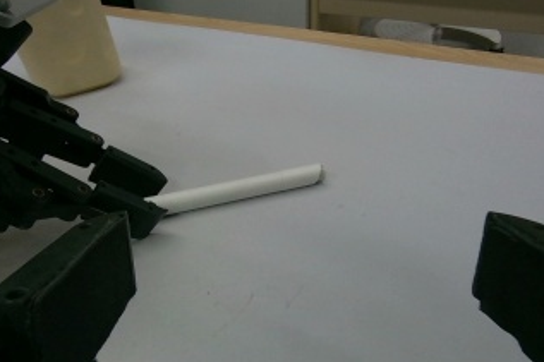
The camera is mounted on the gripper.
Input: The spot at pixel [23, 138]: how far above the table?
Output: Its height is 5.6 centimeters.
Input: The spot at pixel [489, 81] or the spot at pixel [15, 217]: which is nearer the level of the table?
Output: The spot at pixel [489, 81] is lower.
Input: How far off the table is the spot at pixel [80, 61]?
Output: It's 3.1 centimeters up.
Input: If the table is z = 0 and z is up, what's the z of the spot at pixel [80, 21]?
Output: It's 6.4 centimeters up.
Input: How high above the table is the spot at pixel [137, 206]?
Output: Its height is 2.6 centimeters.
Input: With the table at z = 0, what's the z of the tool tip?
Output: The drop is 7.7 centimeters.
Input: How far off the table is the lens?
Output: It's 15.8 centimeters up.
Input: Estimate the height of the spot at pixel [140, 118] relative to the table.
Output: Its height is 0.0 centimeters.
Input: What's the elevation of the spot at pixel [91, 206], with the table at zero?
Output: Its height is 3.4 centimeters.
